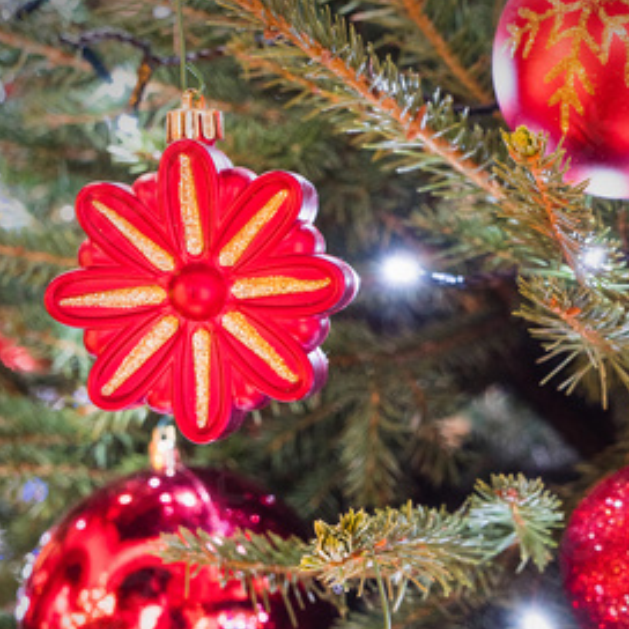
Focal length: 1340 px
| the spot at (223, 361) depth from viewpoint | 466 mm |
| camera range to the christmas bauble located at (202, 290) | 462 mm |
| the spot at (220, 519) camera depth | 513 mm |
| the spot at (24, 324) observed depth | 623 mm |
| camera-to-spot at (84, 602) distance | 493 mm |
